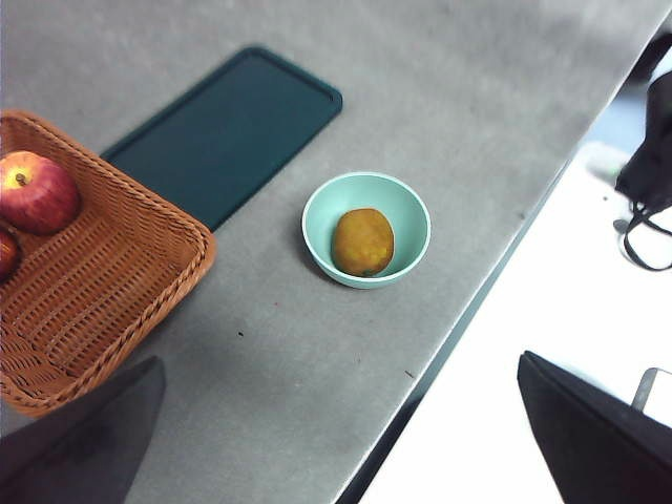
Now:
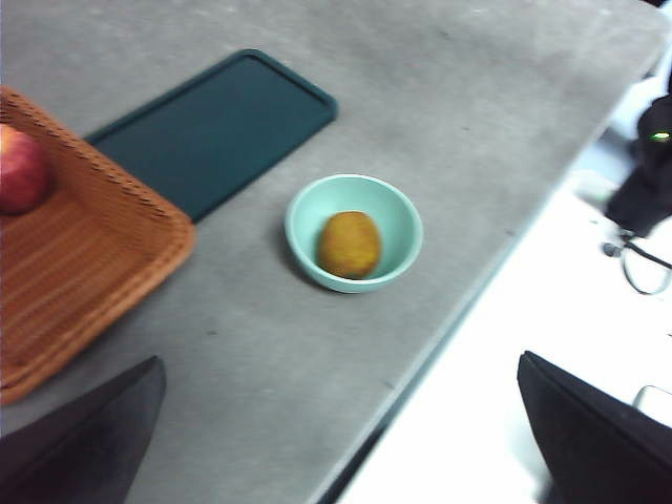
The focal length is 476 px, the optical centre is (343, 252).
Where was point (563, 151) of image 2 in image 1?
[572, 125]
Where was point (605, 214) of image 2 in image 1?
[615, 188]
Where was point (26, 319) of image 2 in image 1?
[70, 333]
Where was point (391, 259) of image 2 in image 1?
[403, 254]
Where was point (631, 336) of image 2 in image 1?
[643, 310]
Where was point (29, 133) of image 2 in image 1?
[53, 157]
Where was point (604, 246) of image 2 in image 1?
[614, 223]
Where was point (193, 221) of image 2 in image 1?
[212, 230]
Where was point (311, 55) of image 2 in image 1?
[313, 45]
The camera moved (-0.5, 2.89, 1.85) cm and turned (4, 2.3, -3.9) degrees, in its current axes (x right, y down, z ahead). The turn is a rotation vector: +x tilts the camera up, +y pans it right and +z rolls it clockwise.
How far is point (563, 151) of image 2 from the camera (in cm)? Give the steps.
Match in image 1: (572, 125)
Lens distortion: small
Corrected for the turn = (572, 125) rotated by (-4, -2.3, 3.9) degrees = (552, 177)
Shift in y = 177 - 151 = 26 px
Pixels from centre = 177 - 252 = -75 px
Depth = (focal length * move down - pixels from centre * move ahead) / shift = (476 * 2.89 - (-75) * 1.85) / 26 = (1375.64 - (-138.75)) / 26 = 1514.39 / 26 = 58.2 cm
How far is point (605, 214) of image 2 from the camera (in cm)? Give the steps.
Match in image 1: (615, 188)
Lens distortion: small
Corrected for the turn = (615, 188) rotated by (-4, -2.3, 3.9) degrees = (591, 240)
Shift in y = 240 - 214 = 26 px
Pixels from centre = 240 - 252 = -12 px
Depth = (focal length * move down - pixels from centre * move ahead) / shift = (476 * 2.89 - (-12) * 1.85) / 26 = (1375.64 - (-22.2)) / 26 = 1397.84 / 26 = 53.8 cm
